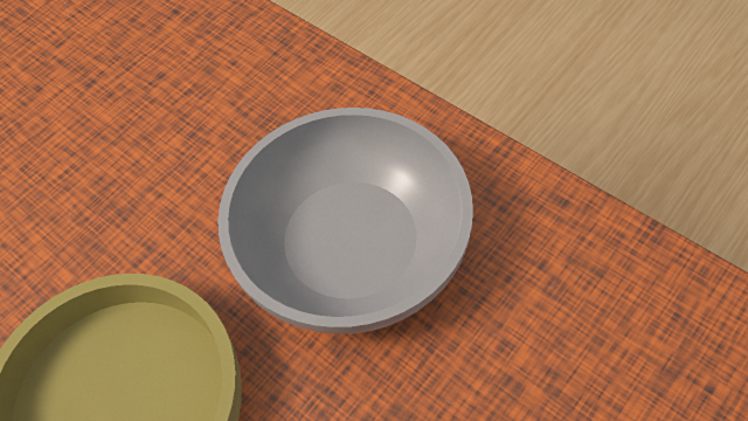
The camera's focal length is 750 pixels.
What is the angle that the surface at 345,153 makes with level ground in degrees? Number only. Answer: 39
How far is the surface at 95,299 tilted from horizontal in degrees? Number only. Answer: 87
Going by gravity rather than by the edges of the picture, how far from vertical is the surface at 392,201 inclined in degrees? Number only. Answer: 89
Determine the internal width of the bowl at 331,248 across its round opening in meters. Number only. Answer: 0.076
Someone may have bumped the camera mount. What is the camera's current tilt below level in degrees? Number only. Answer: 59
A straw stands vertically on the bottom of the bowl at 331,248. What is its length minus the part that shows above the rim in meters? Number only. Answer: 0.020
